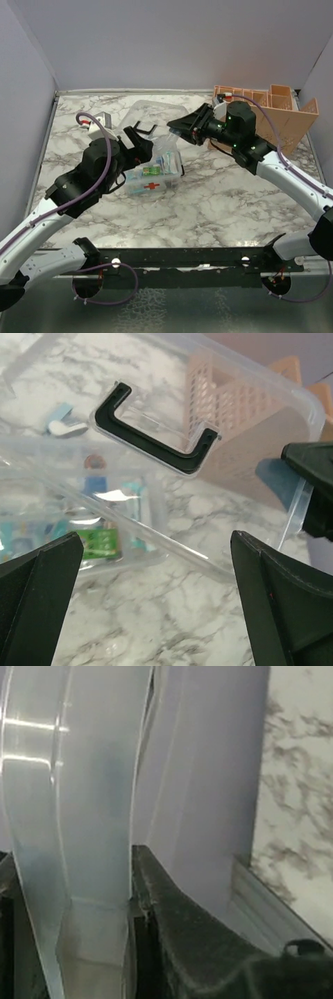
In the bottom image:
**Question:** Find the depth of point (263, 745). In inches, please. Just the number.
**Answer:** 28.5

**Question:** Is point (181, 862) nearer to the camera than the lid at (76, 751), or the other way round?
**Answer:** lid at (76, 751)

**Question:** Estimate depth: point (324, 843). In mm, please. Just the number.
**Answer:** 616

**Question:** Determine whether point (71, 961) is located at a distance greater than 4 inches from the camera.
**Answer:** yes

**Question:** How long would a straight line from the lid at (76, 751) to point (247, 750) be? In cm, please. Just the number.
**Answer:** 67.6

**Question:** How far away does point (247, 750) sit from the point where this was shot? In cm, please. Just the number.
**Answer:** 76.4

